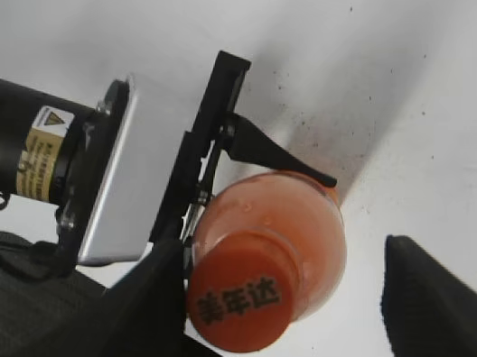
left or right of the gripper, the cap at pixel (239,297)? left
